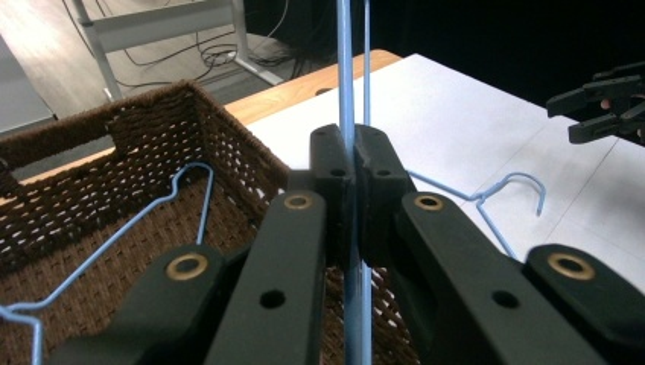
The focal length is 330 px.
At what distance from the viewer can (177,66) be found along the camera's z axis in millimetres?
1999

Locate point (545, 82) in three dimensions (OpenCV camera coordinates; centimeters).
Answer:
(74.5, -33.4, 109.5)

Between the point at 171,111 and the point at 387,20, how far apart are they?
143.8cm

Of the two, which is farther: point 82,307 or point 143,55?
point 143,55

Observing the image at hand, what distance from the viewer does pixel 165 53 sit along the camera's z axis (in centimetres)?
208.0

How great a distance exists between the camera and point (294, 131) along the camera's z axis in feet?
1.617

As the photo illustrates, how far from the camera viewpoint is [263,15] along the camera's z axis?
2.029 metres

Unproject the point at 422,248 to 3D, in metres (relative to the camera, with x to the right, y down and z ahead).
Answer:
(0.020, 0.014, 0.068)

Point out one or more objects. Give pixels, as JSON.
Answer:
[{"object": "wire", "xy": [346, 92]}]

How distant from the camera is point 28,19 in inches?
92.27

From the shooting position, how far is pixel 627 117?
33.9 centimetres

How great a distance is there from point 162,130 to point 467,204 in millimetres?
362

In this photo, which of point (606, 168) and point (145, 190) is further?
point (606, 168)

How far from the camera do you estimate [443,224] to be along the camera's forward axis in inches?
2.81

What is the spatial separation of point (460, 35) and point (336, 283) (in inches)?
52.41

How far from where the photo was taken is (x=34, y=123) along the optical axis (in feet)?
4.609

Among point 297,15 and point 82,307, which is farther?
point 297,15

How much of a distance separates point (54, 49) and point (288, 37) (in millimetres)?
1455
